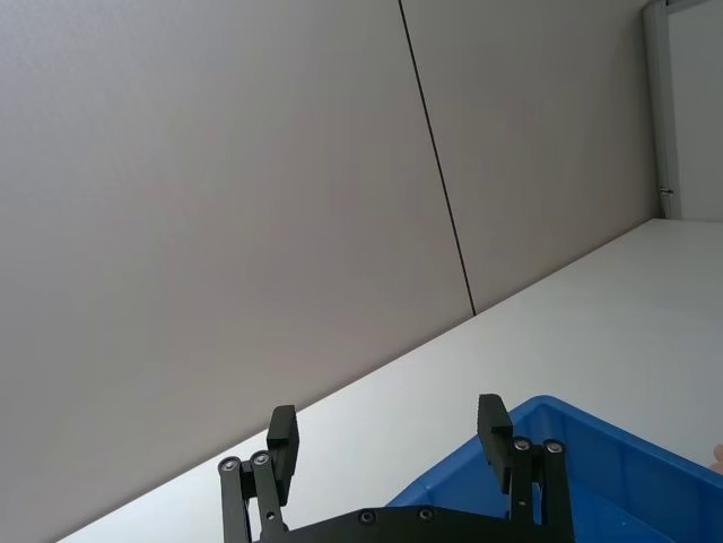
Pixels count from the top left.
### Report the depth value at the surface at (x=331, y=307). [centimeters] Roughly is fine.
Roughly 54 cm.

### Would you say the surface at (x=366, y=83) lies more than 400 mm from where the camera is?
Yes.

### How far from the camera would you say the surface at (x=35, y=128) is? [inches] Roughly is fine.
Its depth is about 15 in.

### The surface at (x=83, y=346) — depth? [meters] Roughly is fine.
Somewhere near 0.42 m.

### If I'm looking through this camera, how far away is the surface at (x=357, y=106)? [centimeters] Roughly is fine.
About 52 cm.

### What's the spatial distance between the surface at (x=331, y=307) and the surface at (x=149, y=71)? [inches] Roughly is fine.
That's roughly 12 in.

